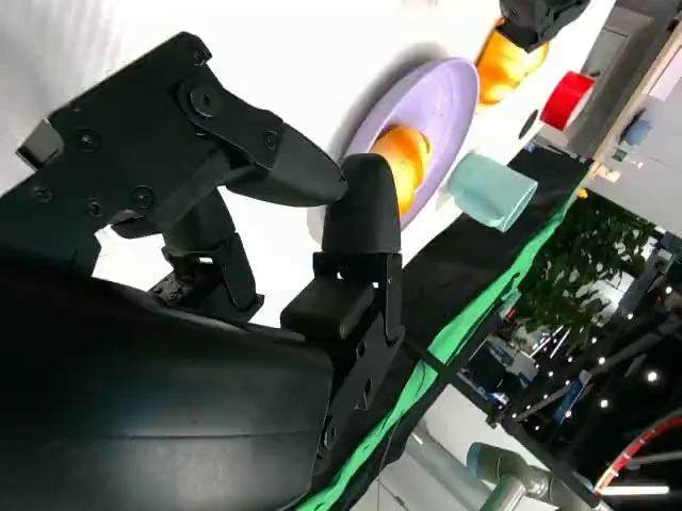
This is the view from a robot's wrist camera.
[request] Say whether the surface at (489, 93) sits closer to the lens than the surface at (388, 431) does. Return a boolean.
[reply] True
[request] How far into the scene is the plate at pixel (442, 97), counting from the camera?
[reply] 0.372 m.
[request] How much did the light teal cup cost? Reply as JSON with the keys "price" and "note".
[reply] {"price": null, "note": "The photo doesn't show what the cup cost, so I can't tell."}
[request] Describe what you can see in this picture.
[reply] A black robot gripper reaches over a white table, where there is a purple plate, a light teal cup, a red round object and some orange items. Another black gripper is visible at the top, near one of the orange items. Beyond the table, the tilted view shows black and green cloth, a leafy plant, small lights and other equipment.
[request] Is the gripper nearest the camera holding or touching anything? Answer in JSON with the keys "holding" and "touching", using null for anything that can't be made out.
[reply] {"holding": null, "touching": null}
